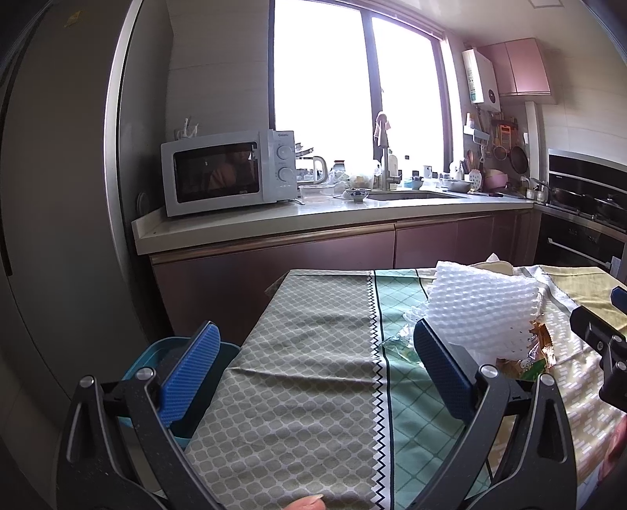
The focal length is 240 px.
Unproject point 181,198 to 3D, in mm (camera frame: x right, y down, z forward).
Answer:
(-432, -178, 675)

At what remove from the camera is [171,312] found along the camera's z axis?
56.8 cm

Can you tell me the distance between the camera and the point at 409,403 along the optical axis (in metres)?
0.181

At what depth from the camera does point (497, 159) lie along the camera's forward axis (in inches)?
63.19

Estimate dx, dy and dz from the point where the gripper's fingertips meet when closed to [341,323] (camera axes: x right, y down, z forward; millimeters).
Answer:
(35, 58, 184)

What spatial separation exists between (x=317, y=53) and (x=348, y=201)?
3.464ft

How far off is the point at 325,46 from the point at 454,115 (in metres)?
1.140

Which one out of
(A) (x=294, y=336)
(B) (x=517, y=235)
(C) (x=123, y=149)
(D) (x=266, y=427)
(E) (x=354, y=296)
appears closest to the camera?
(D) (x=266, y=427)

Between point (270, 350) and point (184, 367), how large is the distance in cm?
20.3

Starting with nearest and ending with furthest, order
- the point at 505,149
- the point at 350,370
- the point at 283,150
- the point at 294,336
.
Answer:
1. the point at 350,370
2. the point at 294,336
3. the point at 283,150
4. the point at 505,149

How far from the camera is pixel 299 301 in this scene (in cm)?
37.0

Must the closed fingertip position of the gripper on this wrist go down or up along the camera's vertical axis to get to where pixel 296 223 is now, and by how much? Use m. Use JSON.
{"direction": "up", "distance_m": 0.114}

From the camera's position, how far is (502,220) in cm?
102.3

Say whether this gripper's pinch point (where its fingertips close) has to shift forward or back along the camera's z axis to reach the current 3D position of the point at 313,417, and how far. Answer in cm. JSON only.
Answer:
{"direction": "forward", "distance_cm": 4.8}

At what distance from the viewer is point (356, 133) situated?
133.0 centimetres

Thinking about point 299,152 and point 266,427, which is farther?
point 299,152

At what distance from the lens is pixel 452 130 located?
1549 mm

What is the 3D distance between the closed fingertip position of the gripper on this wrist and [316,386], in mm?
126

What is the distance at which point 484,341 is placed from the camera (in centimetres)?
16.0

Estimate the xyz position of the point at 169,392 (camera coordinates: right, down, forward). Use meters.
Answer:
(-0.050, 0.047, 0.062)

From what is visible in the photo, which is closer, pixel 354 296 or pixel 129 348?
pixel 354 296

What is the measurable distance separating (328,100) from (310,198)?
30.35 inches

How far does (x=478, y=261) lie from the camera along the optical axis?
0.997m

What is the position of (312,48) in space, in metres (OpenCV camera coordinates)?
(-0.017, -1.240, 1.065)

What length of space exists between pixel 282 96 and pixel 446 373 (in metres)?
1.415

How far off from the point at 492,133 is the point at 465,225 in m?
1.498

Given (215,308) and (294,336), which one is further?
(215,308)
